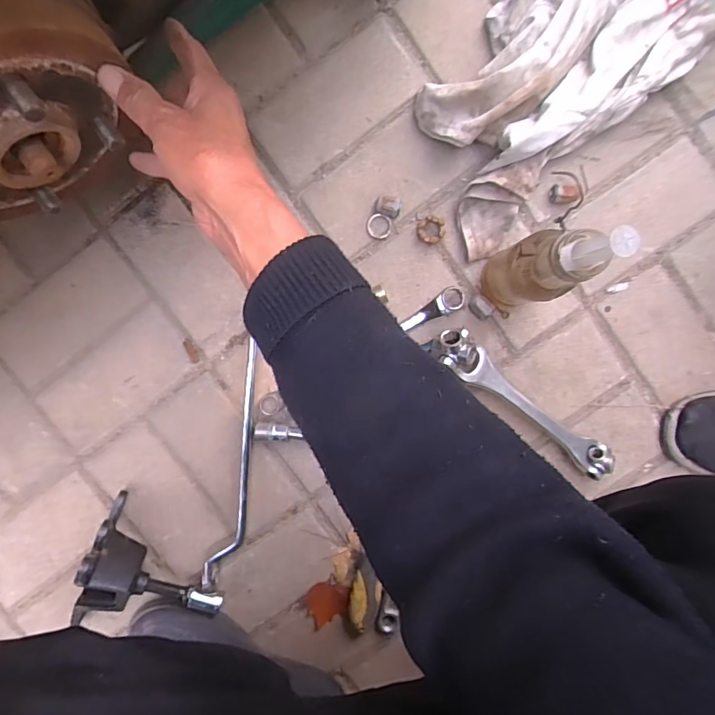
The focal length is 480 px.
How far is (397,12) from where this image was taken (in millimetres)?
520

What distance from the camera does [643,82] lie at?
0.489 meters

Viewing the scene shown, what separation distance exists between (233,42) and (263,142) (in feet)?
0.352

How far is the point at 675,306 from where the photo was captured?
53.9cm

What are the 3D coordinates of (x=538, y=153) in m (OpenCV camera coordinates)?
(0.184, -0.208, 0.485)

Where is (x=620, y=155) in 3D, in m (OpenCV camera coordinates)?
(0.292, -0.225, 0.529)

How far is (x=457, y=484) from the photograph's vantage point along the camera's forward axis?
21.8 cm

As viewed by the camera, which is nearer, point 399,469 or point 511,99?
point 399,469

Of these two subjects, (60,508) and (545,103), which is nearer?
(545,103)

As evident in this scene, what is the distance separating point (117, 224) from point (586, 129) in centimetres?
52.2

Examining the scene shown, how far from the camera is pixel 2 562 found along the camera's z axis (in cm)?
59.4

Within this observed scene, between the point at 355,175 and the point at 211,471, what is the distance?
1.262 feet

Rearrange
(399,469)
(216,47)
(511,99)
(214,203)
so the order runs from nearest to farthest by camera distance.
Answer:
(399,469), (214,203), (511,99), (216,47)

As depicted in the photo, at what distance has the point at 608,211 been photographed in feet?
1.746

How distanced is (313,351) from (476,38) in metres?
0.463

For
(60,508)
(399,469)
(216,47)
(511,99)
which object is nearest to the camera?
(399,469)

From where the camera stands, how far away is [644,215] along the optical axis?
20.92 inches

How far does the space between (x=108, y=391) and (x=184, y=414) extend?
0.301 ft

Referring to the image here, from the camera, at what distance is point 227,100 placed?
297 mm

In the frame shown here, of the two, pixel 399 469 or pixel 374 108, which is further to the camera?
pixel 374 108

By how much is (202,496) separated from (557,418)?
429 mm

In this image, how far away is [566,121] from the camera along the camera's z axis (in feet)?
1.552

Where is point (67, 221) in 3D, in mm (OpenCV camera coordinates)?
(-327, -154, 537)
